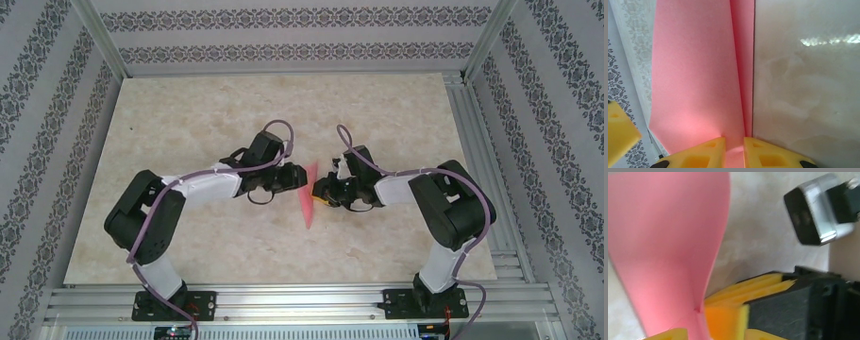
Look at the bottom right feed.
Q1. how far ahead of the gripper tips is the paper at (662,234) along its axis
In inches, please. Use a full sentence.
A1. Along the gripper's pointing direction, the paper at (662,234) lies ahead of the fingertips by 2.4 inches.

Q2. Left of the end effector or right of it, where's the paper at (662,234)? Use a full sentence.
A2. For alignment with the paper at (662,234), the direction of travel is left.

